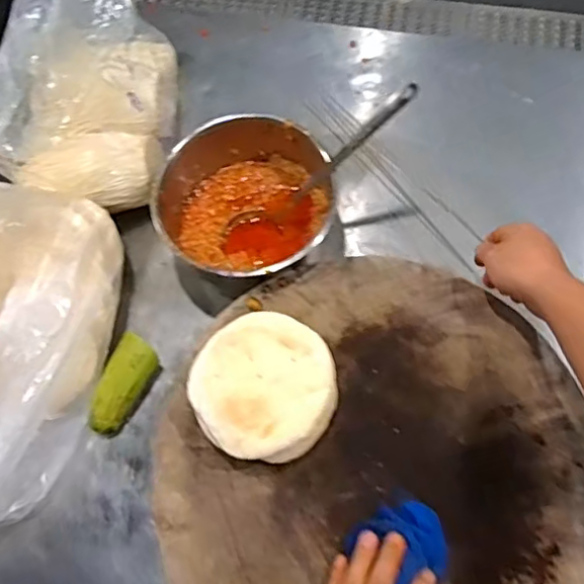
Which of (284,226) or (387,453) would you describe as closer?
(387,453)

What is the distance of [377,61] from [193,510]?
0.613 meters

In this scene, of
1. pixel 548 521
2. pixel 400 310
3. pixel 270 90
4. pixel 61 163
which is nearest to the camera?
pixel 548 521

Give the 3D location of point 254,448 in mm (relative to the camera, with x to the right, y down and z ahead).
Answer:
(-32, 134, 532)

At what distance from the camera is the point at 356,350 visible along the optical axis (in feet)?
1.973

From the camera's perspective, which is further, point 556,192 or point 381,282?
point 556,192

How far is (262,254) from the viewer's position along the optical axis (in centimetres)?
71.2

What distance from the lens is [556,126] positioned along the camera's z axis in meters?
0.779

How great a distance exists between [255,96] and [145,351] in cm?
37.3

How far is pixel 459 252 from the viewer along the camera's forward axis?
0.713 m

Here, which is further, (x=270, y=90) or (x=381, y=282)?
(x=270, y=90)

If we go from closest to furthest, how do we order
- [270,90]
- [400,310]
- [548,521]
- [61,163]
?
[548,521], [400,310], [61,163], [270,90]

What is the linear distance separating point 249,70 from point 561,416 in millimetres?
579

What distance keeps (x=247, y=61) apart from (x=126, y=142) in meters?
0.245

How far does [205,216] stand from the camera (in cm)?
71.9

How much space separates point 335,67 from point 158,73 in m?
0.239

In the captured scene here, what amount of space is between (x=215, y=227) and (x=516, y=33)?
147.2 centimetres

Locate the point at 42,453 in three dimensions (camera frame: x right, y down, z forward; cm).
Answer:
(-25.7, 16.5, 63.9)

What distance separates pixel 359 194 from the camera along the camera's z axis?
73.9 centimetres

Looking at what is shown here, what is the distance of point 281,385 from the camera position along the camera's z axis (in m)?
0.547

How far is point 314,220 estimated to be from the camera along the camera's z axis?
0.703 meters

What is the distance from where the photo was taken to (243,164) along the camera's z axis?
73.8 centimetres

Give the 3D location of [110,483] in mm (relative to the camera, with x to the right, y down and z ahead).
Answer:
(-188, 197, 645)
